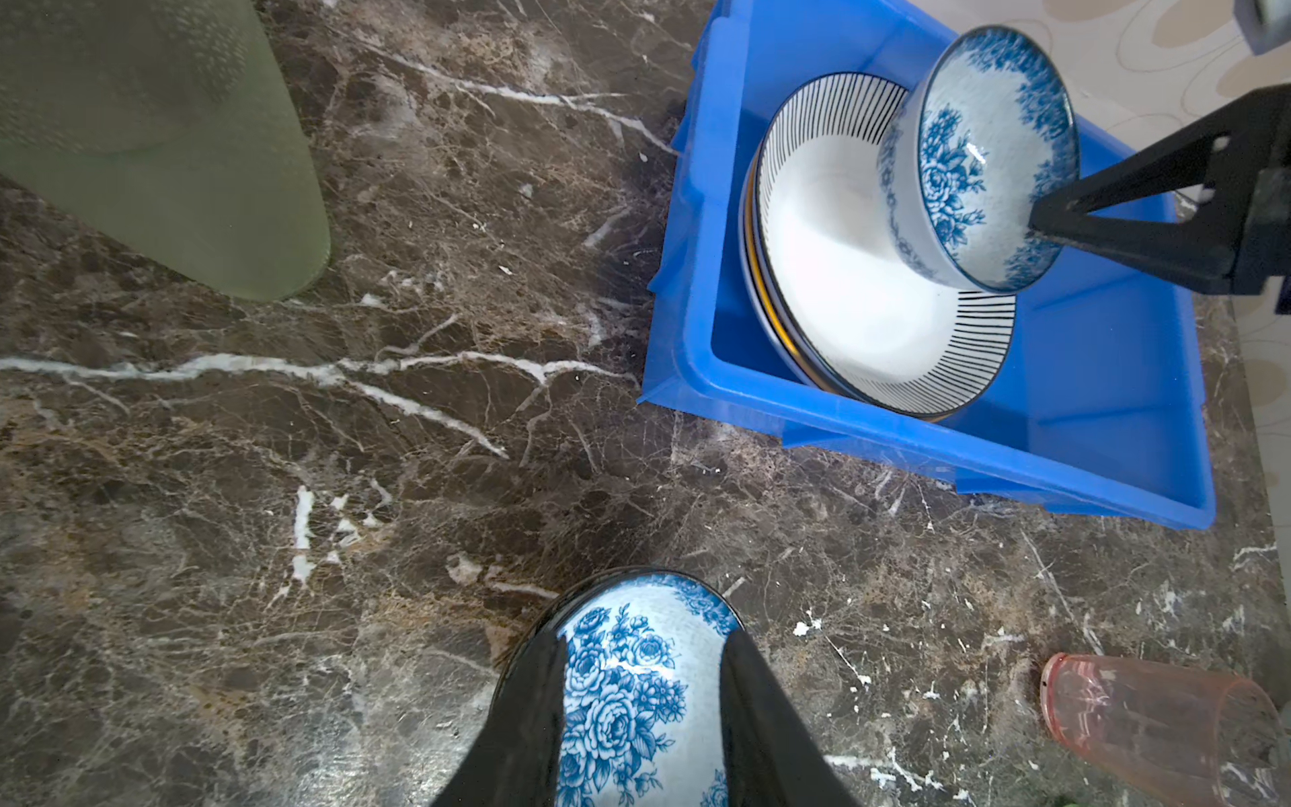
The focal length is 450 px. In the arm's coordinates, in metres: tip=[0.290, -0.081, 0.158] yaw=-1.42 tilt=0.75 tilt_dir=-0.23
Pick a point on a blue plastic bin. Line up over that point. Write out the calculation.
Blue plastic bin: at (1082, 435)
Where the gripper would land: (538, 577)
Gap right in the picture ≈ 0.393 m
Gap up in the picture ≈ 0.080 m
Picture right, in the arm's axes = (cos(yaw), sin(yaw)) = (cos(-1.42), sin(-1.42)) = (0.150, -0.989)
Picture up, in the arm's axes = (-sin(yaw), cos(yaw)) = (0.989, 0.150)
Move = gap right · picture right + gap up · picture up = 0.393 · (0.150, -0.989) + 0.080 · (0.989, 0.150) = (0.138, -0.377) m
Goal = tip + move = (0.290, -0.081) + (0.138, -0.377) = (0.428, -0.458) m
Distance to move = √(0.138² + (-0.377)²) = 0.401 m
Lined up to begin with (within 0.02 m)? 0.401 ≥ 0.02, so no
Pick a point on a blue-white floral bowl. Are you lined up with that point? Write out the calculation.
Blue-white floral bowl: at (979, 149)
Where the gripper would land: (538, 577)
Gap right in the picture ≈ 0.227 m
Gap up in the picture ≈ 0.218 m
Picture right, in the arm's axes = (cos(yaw), sin(yaw)) = (cos(-1.42), sin(-1.42)) = (0.150, -0.989)
Picture up, in the arm's axes = (-sin(yaw), cos(yaw)) = (0.989, 0.150)
Move = gap right · picture right + gap up · picture up = 0.227 · (0.150, -0.989) + 0.218 · (0.989, 0.150) = (0.250, -0.192) m
Goal = tip + move = (0.290, -0.081) + (0.250, -0.192) = (0.540, -0.273) m
Distance to move = √(0.250² + (-0.192)²) = 0.315 m
Lined up (within 0.02 m)? 0.315 ≥ 0.02, so no
